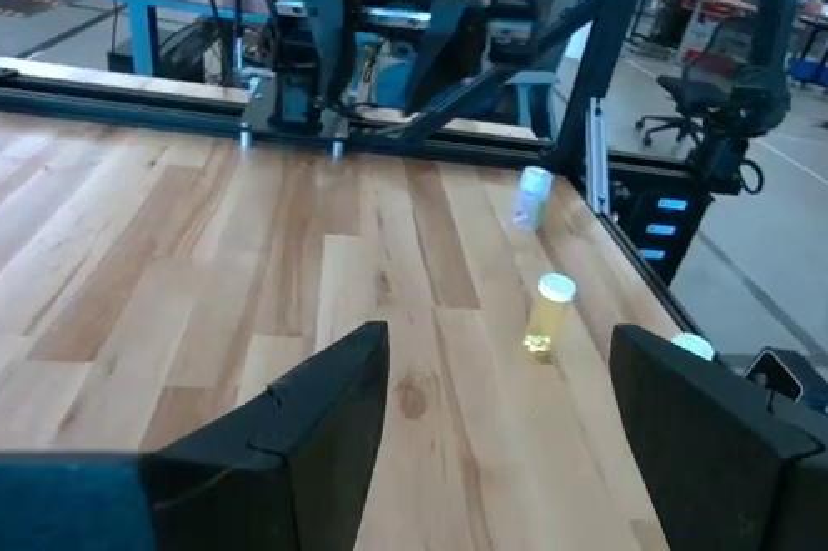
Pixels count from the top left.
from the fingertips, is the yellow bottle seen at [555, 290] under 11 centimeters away no
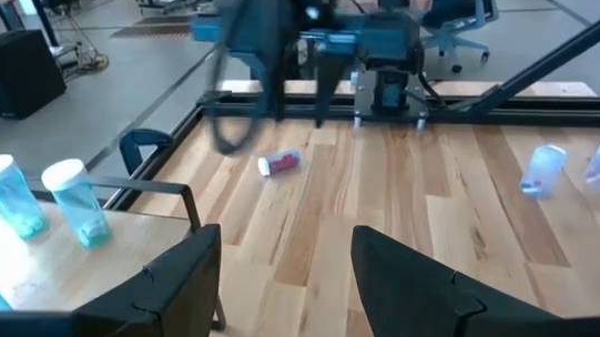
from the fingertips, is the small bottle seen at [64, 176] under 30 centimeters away yes
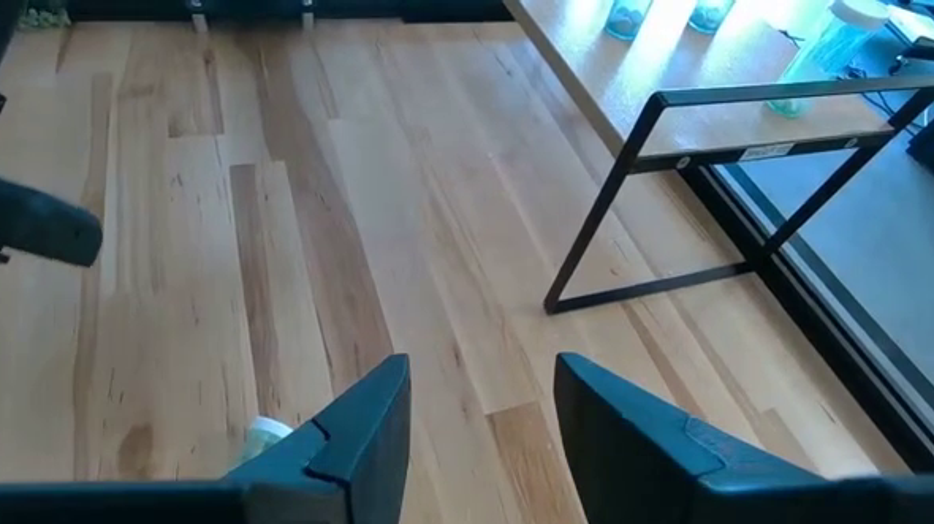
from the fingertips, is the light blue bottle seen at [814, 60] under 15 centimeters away no
